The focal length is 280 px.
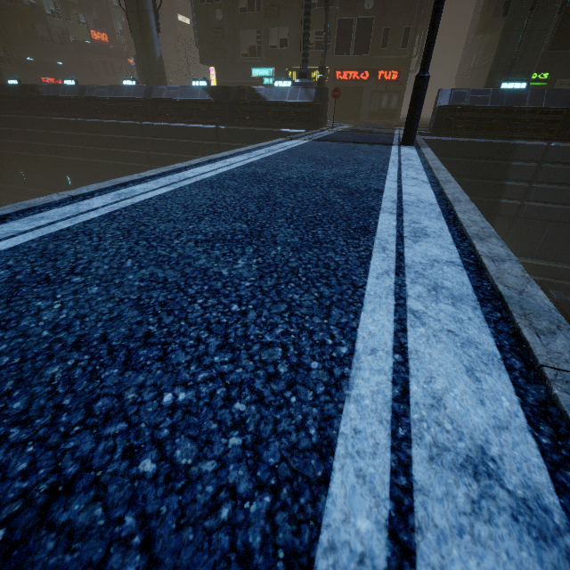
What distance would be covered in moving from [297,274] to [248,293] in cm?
41

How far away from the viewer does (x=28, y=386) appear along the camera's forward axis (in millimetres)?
1191

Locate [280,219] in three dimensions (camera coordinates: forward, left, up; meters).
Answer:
(3.01, 0.04, 0.69)

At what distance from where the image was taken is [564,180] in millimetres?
14070

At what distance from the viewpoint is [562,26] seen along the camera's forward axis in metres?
18.0

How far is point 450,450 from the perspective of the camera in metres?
1.01

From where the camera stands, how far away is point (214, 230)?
271 centimetres

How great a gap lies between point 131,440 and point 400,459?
94 cm

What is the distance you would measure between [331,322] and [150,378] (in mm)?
934

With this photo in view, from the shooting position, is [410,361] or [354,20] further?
[354,20]

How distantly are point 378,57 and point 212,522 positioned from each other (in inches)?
1162

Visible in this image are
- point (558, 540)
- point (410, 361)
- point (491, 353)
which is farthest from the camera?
point (491, 353)

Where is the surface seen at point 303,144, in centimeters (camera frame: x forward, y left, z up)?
(896, -57, 441)

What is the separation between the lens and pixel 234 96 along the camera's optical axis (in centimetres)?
1764

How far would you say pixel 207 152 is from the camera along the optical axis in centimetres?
1933

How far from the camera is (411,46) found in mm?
21797

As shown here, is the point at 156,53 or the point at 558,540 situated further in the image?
the point at 156,53

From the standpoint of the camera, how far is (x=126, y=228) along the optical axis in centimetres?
270

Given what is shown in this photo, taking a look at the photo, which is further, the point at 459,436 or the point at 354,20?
the point at 354,20

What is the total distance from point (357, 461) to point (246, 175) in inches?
183

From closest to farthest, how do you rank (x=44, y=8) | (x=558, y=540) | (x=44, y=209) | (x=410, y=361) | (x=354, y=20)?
(x=558, y=540), (x=410, y=361), (x=44, y=209), (x=354, y=20), (x=44, y=8)

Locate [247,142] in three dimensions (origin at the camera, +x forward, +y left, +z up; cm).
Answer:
(1836, 244, 915)

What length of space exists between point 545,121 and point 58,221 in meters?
19.8
